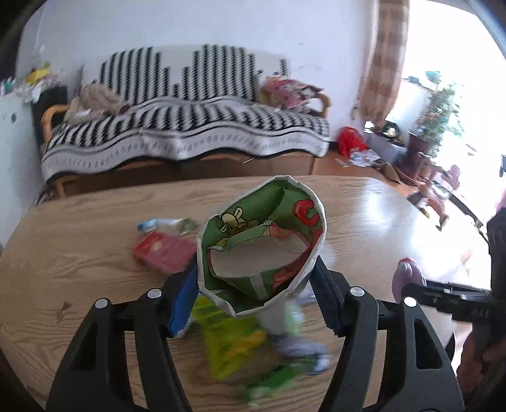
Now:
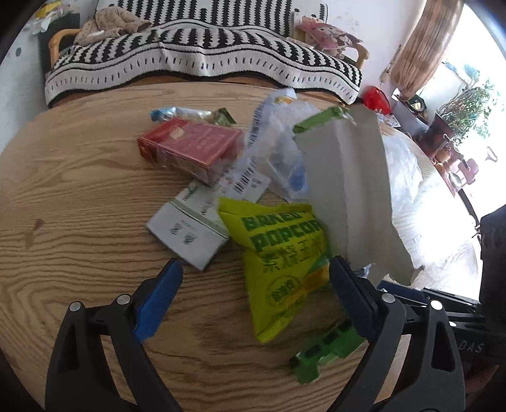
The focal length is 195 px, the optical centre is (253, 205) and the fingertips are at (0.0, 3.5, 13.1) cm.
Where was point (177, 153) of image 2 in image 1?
[158, 265]
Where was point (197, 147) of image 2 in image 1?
[171, 260]
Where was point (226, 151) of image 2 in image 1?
[188, 260]
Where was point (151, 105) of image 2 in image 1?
[137, 211]
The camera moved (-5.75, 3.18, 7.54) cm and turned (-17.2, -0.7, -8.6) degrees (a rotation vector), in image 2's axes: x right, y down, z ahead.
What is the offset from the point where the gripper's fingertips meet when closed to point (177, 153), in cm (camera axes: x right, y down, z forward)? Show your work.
Match in image 1: (158, 265)
Lens distortion: too large to triangulate
Estimated depth ≈ 14.9 cm
Right of the camera ≈ -6.3 cm
Down from the camera ≈ -4.3 cm
From the fingertips = (right, down, depth) - fingertips = (-6.3, -4.3, 14.9) - (0.0, 3.5, 13.1) = (-6.3, -7.8, 1.8) cm
Between the fingers? no
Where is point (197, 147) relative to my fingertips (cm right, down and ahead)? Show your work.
Match in image 1: (171, 260)
Lens distortion: too large to triangulate
Estimated depth ≈ 15.4 cm
Right of the camera ≈ -4.8 cm
Down from the camera ≈ -4.8 cm
From the fingertips = (right, down, depth) - fingertips = (-4.8, -4.8, 15.4) - (0.0, 3.5, 13.1) = (-4.8, -8.3, 2.3) cm
Between the fingers? no
